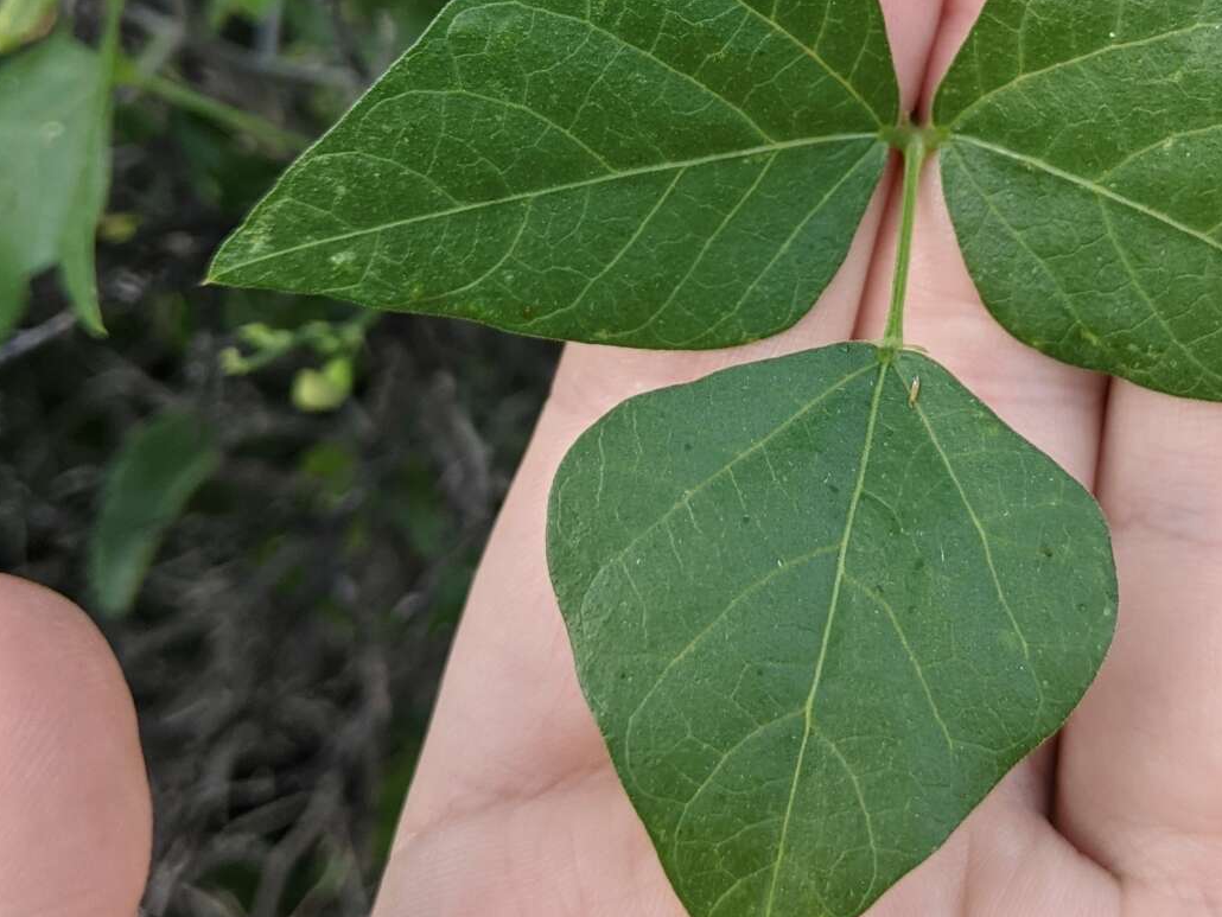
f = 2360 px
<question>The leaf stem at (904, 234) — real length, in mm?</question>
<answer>17</answer>
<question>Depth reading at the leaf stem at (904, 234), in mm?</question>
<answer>170</answer>
